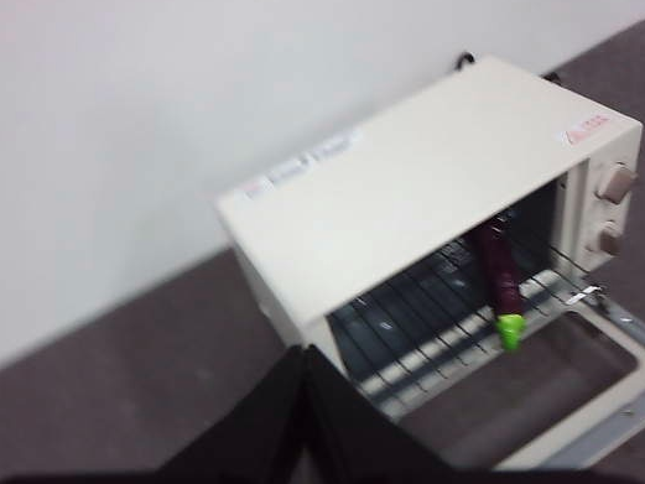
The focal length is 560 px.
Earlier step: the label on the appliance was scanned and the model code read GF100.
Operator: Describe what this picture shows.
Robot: A small cream-white toaster oven with its door open sits on a dark surface next to a white wall, with a dark purple eggplant with a green end lying on its wire rack.
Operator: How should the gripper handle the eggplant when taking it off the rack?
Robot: Grip it gently around the middle and pull it straight out without squeezing hard enough to dent it.
Operator: The spot at pixel (118, 237) is it farther from camera than the dark purple eggplant at (498, 267)?
Robot: Yep.
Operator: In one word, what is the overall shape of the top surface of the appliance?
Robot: Rectangular
Operator: Is the cream-white oven at (417, 182) in excess of 9.9 inches from the lens?
Robot: Yep.
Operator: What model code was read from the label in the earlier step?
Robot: The model code read from the label was GF100.
